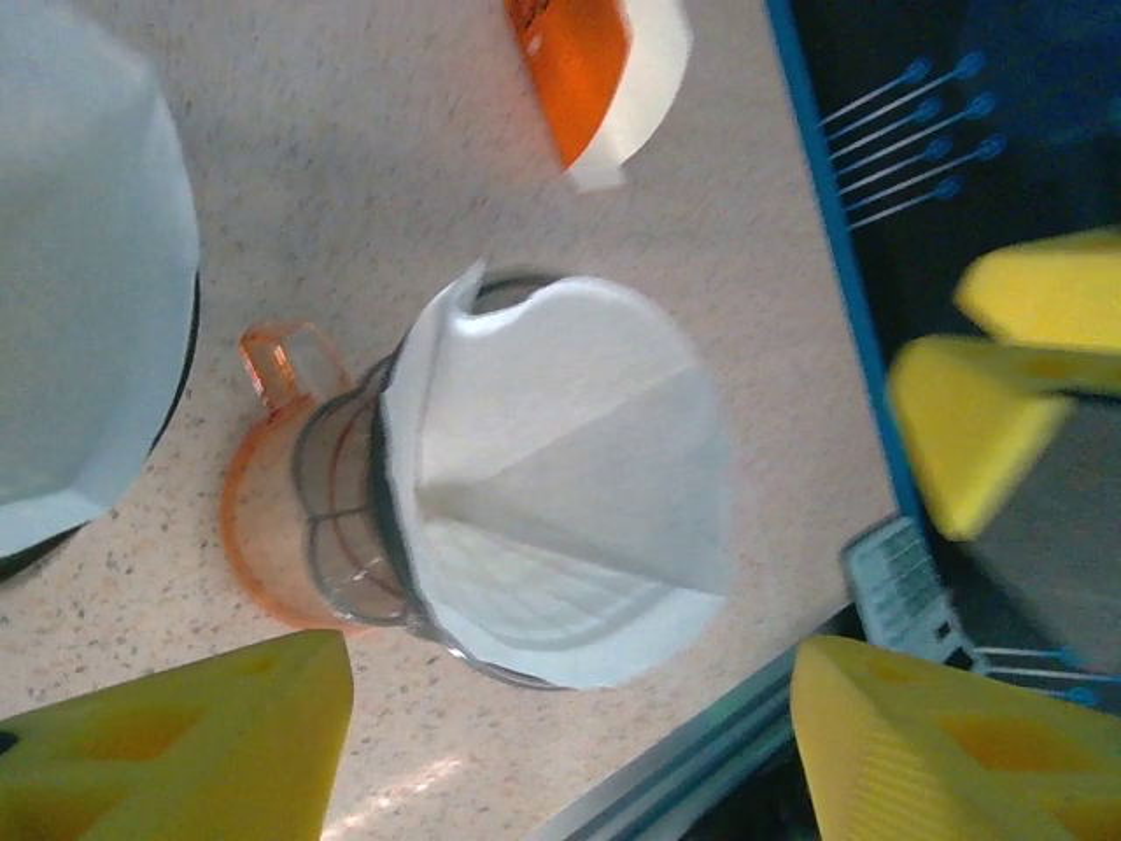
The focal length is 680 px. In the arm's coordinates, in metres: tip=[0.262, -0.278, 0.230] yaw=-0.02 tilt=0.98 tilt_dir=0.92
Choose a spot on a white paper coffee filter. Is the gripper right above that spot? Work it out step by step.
White paper coffee filter: pixel (563, 454)
Spot straight below the gripper: (190, 624)
Gap right in the image ~ 0.067 m
Gap up in the image ~ 0.052 m
Image right, in the arm's axes = (cos(yaw), sin(yaw)) = (cos(-0.02), sin(-0.02)) = (1.000, -0.020)
Image up, in the arm's axes = (-sin(yaw), cos(yaw)) = (0.020, 1.000)
Move = gap right * image right + gap up * image up = 0.067 * (1.000, -0.020) + 0.052 * (0.020, 1.000) = (0.068, 0.051) m
Target = tip + move = (0.262, -0.278) + (0.068, 0.051) = (0.330, -0.227) m
Distance to move = sqrt(0.068**2 + 0.051**2) = 0.085 m
Lined up (within 0.02 m)? 0.085 >= 0.02, so no
